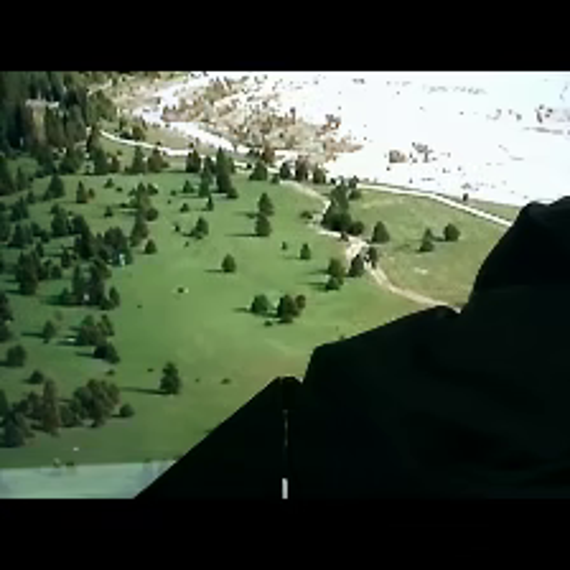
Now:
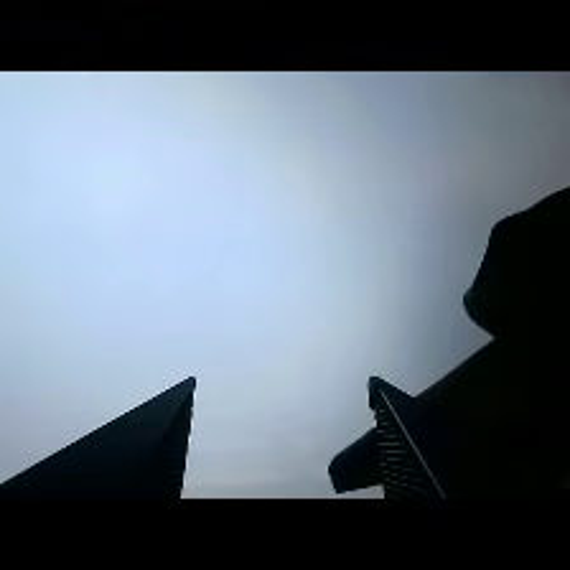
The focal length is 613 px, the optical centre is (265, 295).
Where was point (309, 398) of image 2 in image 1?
out of view
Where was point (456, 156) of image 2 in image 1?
out of view
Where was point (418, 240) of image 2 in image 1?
out of view
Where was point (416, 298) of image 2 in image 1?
out of view
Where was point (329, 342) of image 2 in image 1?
out of view
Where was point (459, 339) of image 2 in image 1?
out of view
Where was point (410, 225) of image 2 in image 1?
out of view
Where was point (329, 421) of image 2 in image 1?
out of view
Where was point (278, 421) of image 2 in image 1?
out of view
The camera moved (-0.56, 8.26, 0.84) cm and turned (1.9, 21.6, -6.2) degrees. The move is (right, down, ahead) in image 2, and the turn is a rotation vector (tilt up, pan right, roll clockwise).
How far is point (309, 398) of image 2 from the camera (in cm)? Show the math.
Same point in image 1: out of view, so can't triangulate
Depth by eye ≈ 33.9 cm
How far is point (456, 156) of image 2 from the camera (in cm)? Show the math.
Same point in image 1: out of view, so can't triangulate
Depth by eye ≈ 34.7 cm
